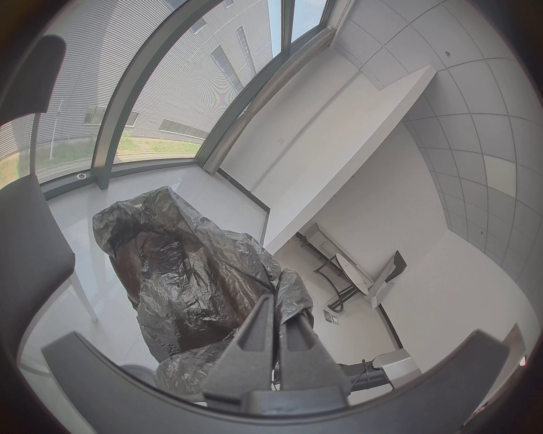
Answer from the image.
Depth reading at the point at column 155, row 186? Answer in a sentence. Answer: The estimated depth of the point at column 155, row 186 from the camera is 105.2 cm.
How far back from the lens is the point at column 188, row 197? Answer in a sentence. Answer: The camera sees the point at column 188, row 197 at a depth of 130.9 cm.
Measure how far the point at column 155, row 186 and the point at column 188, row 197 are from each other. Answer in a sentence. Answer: The point at column 155, row 186 and the point at column 188, row 197 are 33.6 cm apart.
